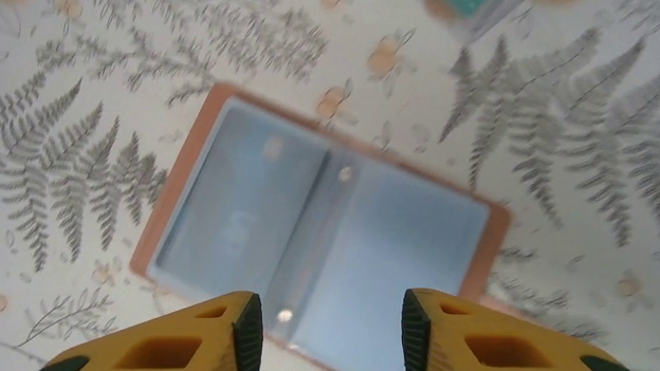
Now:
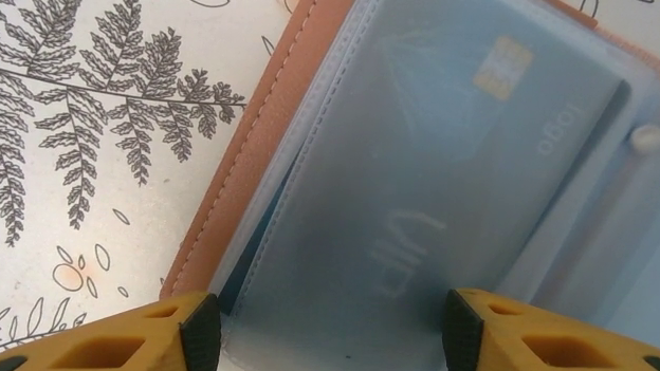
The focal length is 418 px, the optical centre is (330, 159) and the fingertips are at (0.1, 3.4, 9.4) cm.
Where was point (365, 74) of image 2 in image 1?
[218, 159]
